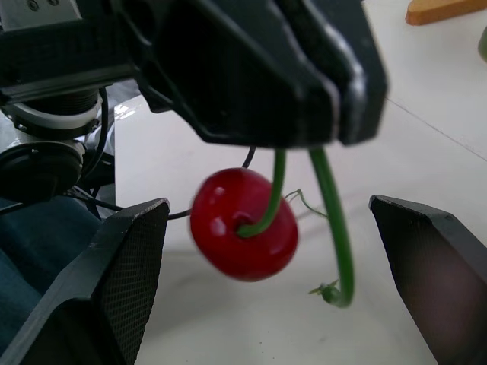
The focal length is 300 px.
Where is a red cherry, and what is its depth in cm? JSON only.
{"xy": [232, 198], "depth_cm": 8.1}
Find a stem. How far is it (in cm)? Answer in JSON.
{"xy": [246, 231], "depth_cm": 7.8}
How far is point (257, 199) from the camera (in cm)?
8.1
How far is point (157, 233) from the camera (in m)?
0.086
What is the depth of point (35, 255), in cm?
64.3
